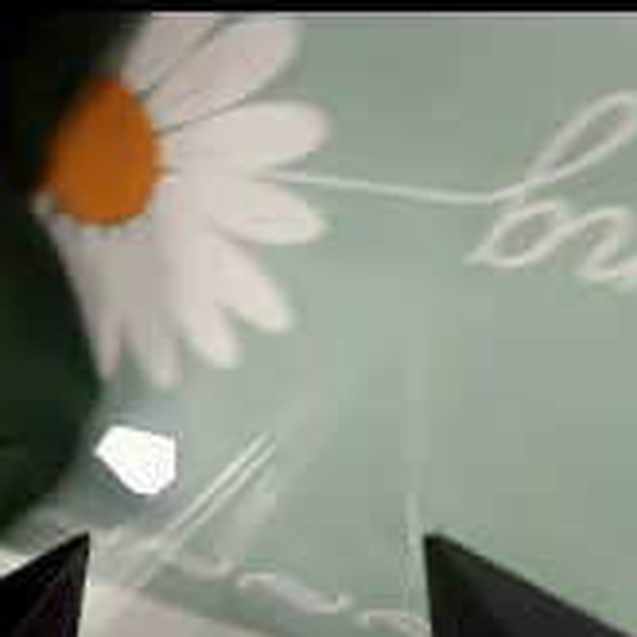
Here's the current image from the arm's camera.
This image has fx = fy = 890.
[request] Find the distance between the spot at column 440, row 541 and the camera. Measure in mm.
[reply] Its depth is about 189 millimetres.
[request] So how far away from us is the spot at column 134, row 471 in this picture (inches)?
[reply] Around 10.3 inches.
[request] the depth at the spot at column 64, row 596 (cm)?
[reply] Maybe 16.7 centimetres.
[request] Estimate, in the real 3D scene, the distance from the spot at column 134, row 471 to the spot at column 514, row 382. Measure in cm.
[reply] Somewhere around 11.8 centimetres.
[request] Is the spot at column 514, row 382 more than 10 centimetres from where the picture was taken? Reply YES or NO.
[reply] YES
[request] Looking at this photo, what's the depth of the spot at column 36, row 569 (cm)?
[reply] It's about 16.5 centimetres away.
